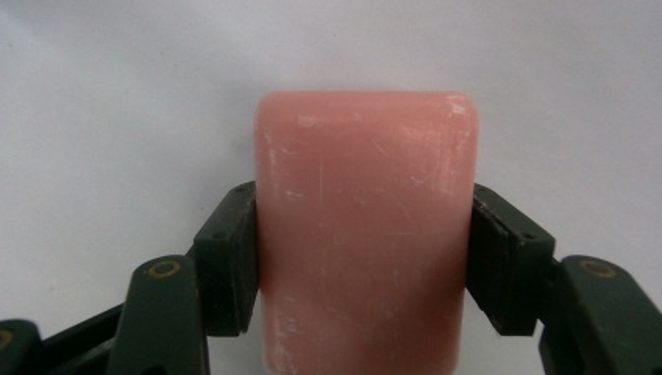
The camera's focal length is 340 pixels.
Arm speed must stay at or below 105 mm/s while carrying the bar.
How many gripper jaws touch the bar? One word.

Two

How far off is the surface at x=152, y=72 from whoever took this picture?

About 9.8 cm.

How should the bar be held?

Grip it gently but firmly by its sides so it doesn't slip or get marked.

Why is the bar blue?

The bar isn't blue; it's pink.

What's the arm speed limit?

The arm speed limit is 105 mm/s.

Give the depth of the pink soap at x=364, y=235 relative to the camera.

About 7.6 cm.

